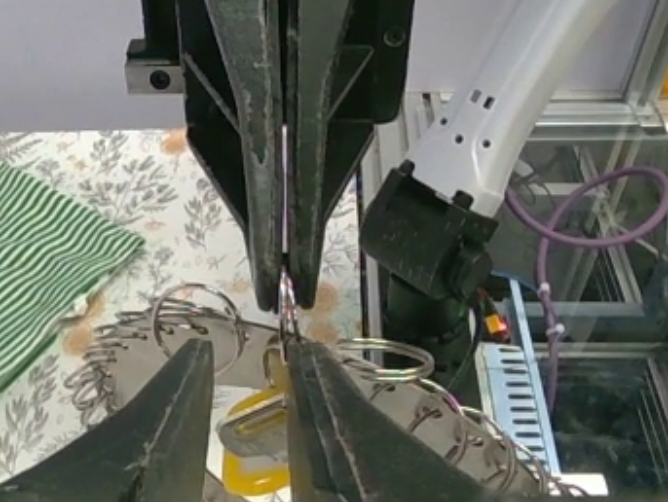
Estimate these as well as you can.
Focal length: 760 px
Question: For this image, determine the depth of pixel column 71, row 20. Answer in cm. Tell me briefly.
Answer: Somewhere near 78.0 centimetres.

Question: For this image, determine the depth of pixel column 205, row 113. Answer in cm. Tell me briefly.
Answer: Somewhere near 20.2 centimetres.

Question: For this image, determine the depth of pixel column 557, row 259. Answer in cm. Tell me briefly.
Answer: Somewhere near 68.9 centimetres.

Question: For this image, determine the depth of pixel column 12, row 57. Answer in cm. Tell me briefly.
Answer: Somewhere near 80.7 centimetres.

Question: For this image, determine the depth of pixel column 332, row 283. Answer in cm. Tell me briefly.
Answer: Somewhere near 66.8 centimetres.

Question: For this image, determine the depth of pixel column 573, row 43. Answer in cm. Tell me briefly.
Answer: Somewhere near 49.6 centimetres.

